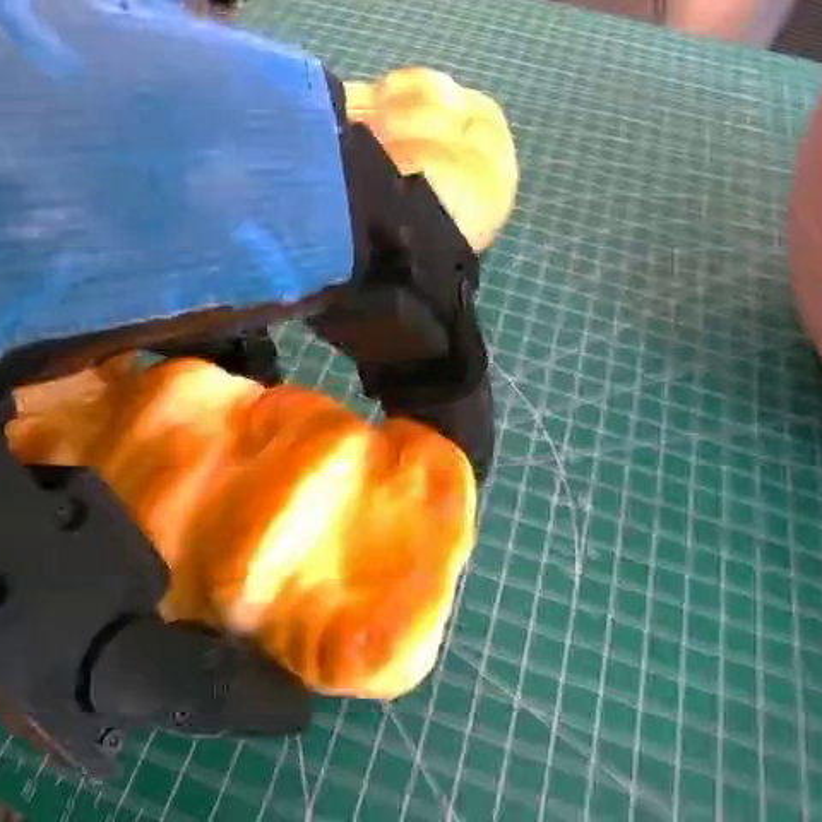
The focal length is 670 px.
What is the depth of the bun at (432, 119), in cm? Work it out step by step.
True span ~ 6.0 cm
Edges: (388, 72), (513, 206)
Apparent span = sqrt((513 - 388)**2 + (206 - 72)**2) = 183 px
Depth = focal length * true span / apparent span = 670 * 6.0 / 183 = 22.0 cm
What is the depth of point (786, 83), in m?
0.340
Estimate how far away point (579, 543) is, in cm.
18.5
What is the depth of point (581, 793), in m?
0.149
